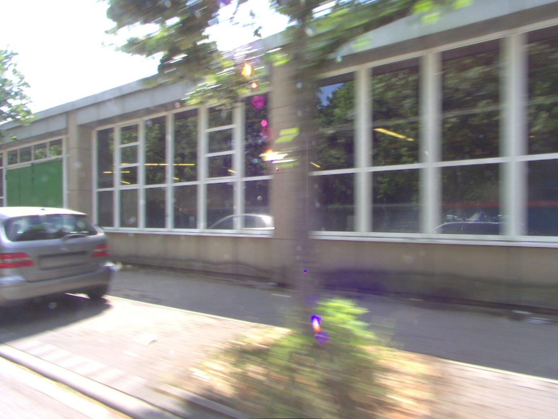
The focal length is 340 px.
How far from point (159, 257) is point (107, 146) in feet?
16.0

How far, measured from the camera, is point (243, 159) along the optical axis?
7.88m

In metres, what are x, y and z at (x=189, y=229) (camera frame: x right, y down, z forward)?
(-2.28, 0.49, 8.79)

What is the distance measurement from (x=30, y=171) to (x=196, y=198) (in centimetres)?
880

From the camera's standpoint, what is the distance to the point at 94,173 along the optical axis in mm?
11047

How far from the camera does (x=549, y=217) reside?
17.3 feet

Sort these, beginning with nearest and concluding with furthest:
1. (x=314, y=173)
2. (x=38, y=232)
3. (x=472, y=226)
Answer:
(x=314, y=173), (x=472, y=226), (x=38, y=232)

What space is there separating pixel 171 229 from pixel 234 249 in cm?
231

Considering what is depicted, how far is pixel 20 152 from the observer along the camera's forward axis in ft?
45.7

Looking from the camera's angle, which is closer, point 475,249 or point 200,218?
point 475,249

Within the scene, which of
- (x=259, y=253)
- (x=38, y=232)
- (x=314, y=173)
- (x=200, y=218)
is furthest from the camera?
(x=200, y=218)

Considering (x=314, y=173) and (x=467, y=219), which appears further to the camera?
(x=467, y=219)

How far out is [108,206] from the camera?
1132 centimetres

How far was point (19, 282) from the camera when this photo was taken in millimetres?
4726

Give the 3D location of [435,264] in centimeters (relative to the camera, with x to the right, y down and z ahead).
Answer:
(254, 85, 547)

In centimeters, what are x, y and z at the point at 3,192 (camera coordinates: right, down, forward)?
(-1223, -71, 1557)

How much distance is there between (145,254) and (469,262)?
787cm

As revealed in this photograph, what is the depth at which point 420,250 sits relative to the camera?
5.61 metres

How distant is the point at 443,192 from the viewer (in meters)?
5.59

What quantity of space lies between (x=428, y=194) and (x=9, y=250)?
6321mm

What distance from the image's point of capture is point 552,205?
501 centimetres

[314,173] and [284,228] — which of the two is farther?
[284,228]

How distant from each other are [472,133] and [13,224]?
20.9 meters
